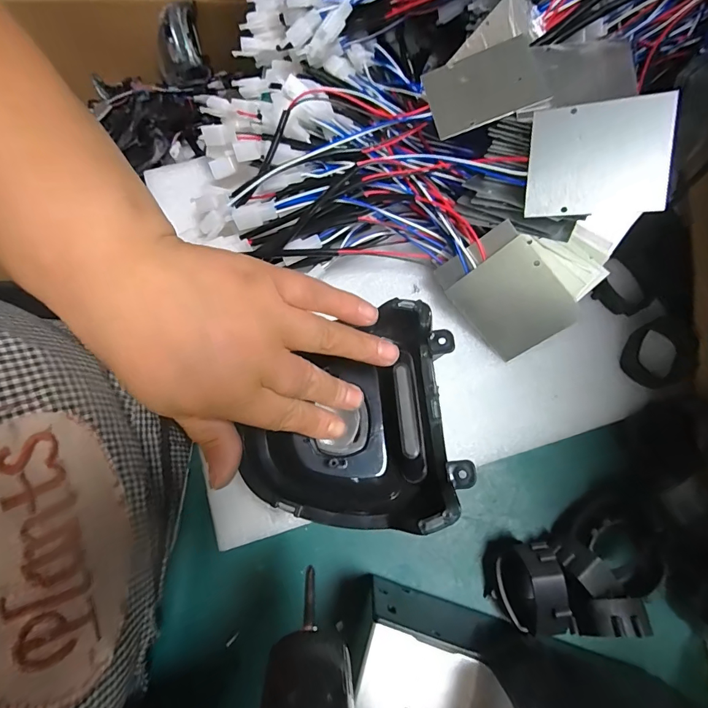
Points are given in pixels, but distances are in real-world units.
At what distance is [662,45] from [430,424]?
0.962ft

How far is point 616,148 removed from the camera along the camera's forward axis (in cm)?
22.5

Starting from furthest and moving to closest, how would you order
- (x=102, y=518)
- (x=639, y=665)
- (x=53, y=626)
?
(x=639, y=665) > (x=102, y=518) > (x=53, y=626)

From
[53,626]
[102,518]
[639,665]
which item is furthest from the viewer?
[639,665]

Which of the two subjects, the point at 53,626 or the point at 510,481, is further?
the point at 510,481

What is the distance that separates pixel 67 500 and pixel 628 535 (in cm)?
32.1

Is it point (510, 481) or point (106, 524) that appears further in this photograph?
point (510, 481)

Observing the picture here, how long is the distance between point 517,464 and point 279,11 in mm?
422

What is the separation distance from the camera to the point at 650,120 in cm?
21.7

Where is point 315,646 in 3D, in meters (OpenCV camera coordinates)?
(-0.015, 0.110, 0.153)

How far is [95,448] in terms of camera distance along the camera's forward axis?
0.217 meters

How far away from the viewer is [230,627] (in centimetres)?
26.2

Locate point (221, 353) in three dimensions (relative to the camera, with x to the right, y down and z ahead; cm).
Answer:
(-6.0, 0.0, 18.5)

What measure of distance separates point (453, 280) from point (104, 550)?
260mm

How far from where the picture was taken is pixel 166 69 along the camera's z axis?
88.9cm

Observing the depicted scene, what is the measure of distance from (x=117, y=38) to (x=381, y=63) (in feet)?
2.937

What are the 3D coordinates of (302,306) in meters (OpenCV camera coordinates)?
(-0.026, -0.024, 0.204)

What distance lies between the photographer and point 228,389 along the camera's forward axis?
191 mm

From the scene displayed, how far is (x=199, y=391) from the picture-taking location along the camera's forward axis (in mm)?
187

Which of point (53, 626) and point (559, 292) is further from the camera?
point (559, 292)

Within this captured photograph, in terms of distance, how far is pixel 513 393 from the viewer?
0.951 ft

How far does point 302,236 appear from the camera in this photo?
28.8 cm

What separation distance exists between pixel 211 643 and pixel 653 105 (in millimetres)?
405
